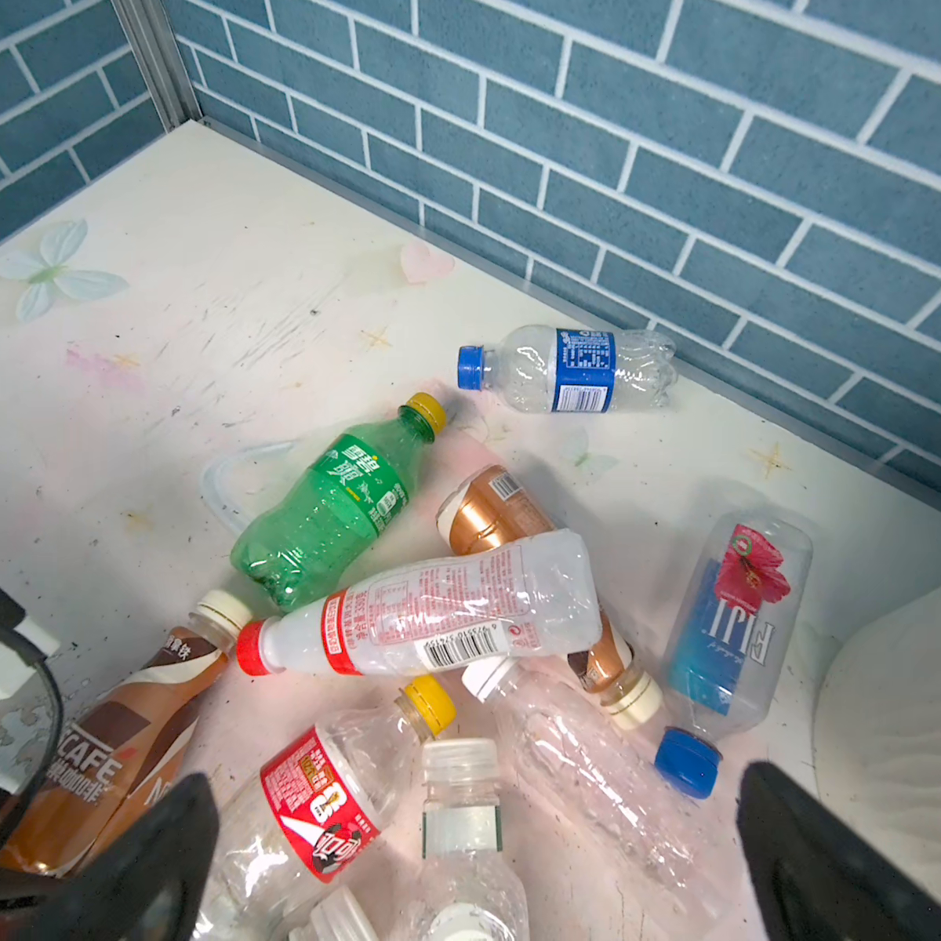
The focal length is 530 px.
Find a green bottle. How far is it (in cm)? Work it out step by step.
Pixel: (327, 503)
Edges: (262, 588), (442, 410)
Apparent size = sqrt((442 - 262)^2 + (588 - 410)^2) = 253 px
Actual size: about 15.8 cm
Depth = focal length * actual size / apparent size = 530 * 15.8 / 253 = 33.1 cm
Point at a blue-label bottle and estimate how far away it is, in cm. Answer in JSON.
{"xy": [582, 370], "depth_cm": 37.6}
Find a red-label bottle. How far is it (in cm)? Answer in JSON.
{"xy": [331, 801], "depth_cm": 24.7}
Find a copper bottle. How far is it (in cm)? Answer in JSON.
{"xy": [488, 507], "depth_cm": 31.6}
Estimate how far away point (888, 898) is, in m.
0.064
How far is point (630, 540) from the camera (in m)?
0.381
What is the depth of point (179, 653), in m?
0.294
